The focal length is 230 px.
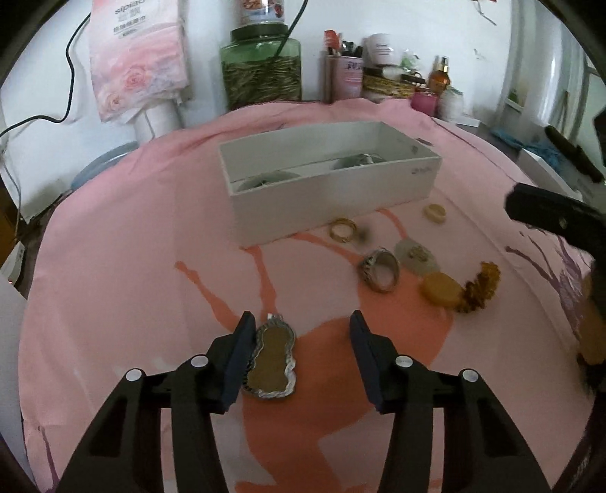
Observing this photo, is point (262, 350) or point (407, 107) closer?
point (262, 350)

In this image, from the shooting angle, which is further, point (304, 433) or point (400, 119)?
point (400, 119)

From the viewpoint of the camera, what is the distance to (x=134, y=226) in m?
0.18

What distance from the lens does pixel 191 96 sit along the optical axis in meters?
0.29

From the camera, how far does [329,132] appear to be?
0.22m

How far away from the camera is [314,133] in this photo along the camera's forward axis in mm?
213

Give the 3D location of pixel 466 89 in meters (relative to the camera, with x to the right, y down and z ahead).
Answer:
(0.501, -0.519, 0.441)

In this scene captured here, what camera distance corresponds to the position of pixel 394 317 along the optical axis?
0.425ft

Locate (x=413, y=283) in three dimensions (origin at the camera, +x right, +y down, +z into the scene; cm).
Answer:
(7.4, 1.7, 14.5)

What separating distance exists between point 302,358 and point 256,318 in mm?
36

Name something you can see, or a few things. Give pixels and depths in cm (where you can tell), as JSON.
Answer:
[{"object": "amber disc", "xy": [441, 290], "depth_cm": 13.1}, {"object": "cream ring", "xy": [434, 212]}, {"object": "white open box", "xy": [329, 190], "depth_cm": 15.4}, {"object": "pale jade pendant", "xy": [414, 256], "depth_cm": 15.4}, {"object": "silver ring", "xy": [380, 270]}, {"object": "gold ring", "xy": [342, 228]}]

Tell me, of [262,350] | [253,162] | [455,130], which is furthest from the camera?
[455,130]

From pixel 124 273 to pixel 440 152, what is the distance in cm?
41.5

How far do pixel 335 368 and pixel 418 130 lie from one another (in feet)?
1.32

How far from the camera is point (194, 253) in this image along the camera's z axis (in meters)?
0.16

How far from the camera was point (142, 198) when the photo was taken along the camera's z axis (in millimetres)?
206

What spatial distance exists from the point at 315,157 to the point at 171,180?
0.16 m

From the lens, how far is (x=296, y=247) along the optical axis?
0.17 metres
